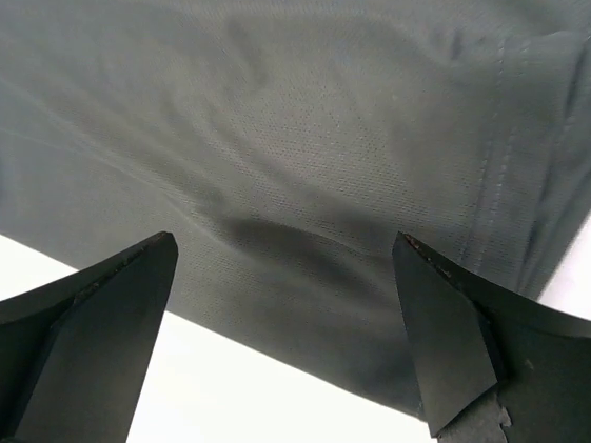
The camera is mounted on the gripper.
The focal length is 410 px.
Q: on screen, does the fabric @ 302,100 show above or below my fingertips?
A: Above.
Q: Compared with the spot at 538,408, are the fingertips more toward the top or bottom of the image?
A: Top.
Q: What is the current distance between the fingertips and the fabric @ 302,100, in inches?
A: 2.2 in.
